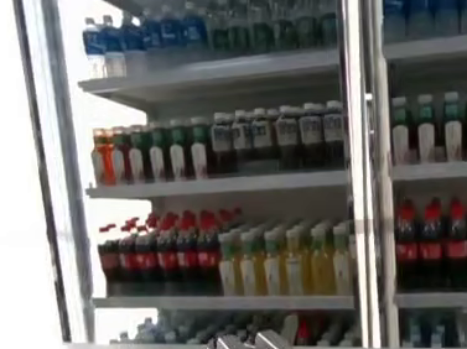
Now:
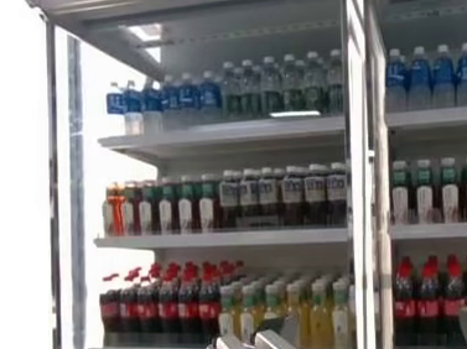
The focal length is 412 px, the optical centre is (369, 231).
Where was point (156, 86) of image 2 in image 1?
[135, 21]
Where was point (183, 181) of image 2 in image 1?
[173, 125]
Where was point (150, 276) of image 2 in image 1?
[147, 226]
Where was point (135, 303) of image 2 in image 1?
[134, 254]
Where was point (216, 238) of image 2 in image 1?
[211, 184]
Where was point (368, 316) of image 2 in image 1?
[370, 261]
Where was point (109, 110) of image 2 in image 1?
[88, 50]
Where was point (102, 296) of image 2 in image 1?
[100, 247]
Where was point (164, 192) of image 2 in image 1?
[153, 138]
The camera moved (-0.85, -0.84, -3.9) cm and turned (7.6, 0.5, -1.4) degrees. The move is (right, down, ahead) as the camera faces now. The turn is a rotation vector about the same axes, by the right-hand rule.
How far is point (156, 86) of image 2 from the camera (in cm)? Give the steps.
Same point in image 1: (135, 21)
Lens distortion: small
Corrected for the turn = (135, 21) rotated by (-7.6, -0.5, 1.4) degrees = (148, 80)
Shift in x = 148 - 156 = -8 px, too small to triangulate
Estimated depth: about 144.9 cm
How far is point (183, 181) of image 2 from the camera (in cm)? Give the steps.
Same point in image 1: (173, 125)
Lens distortion: small
Corrected for the turn = (173, 125) rotated by (-7.6, -0.5, 1.4) degrees = (176, 177)
Shift in x = 176 - 183 = -7 px, too small to triangulate
Estimated depth: about 135.0 cm
